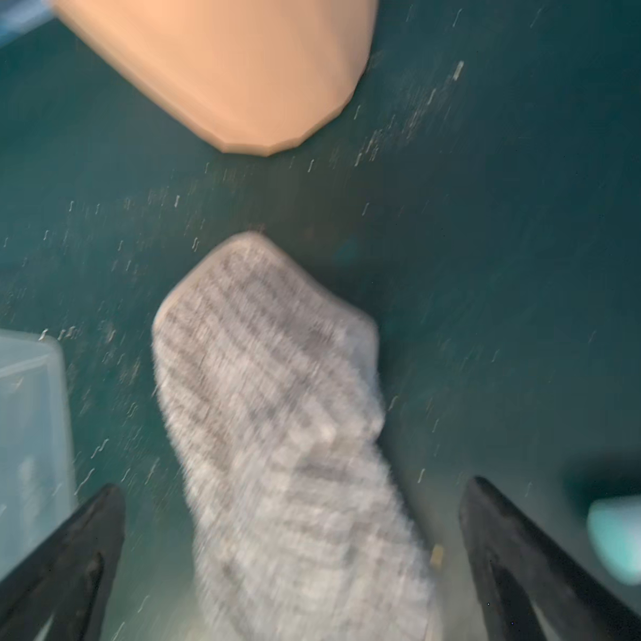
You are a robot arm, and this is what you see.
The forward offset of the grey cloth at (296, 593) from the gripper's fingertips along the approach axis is 35 mm.
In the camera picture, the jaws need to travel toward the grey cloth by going down.
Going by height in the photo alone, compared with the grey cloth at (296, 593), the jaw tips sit higher.
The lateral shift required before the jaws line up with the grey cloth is 6 mm right.
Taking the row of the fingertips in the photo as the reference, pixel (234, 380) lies above it.
